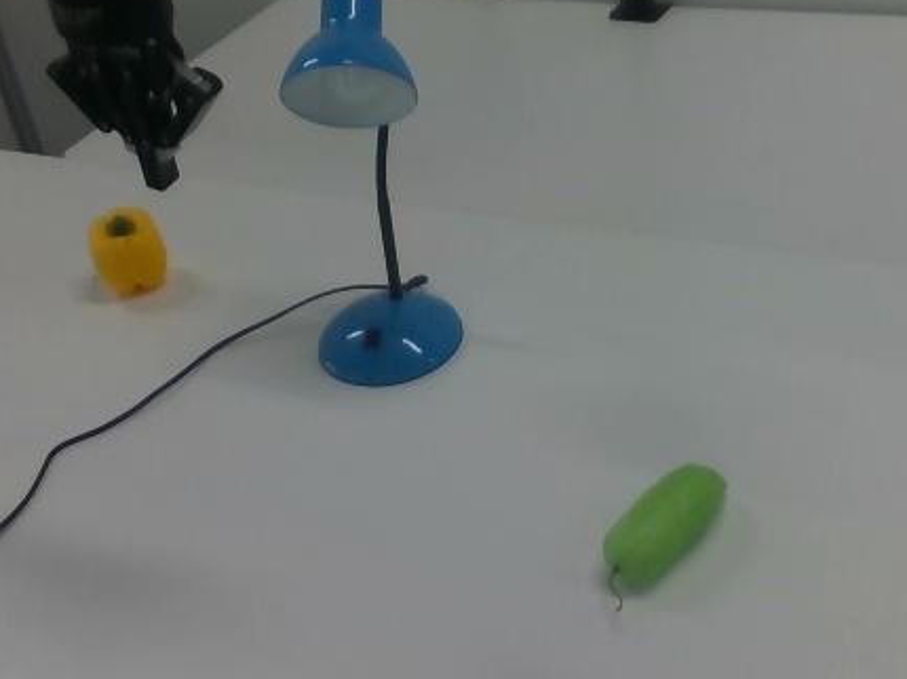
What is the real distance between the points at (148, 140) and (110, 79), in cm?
4.9
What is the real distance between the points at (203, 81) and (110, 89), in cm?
6.6
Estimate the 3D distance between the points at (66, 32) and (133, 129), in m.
0.091
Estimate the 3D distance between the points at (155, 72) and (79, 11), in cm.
6.3
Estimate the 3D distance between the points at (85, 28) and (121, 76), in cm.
4.7
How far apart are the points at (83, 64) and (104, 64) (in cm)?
2.2
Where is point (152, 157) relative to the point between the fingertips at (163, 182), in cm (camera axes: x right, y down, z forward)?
0.0, -1.5, -2.8
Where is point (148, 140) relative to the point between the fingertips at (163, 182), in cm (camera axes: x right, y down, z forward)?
0.0, -2.6, -4.1
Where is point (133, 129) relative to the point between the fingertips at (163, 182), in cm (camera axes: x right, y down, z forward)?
-1.0, -3.3, -3.9
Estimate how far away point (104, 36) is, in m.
0.797
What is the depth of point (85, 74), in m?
0.871
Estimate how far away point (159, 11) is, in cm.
81.0
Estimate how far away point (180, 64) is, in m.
0.833
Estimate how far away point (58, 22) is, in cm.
80.6
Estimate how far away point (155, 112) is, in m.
0.862
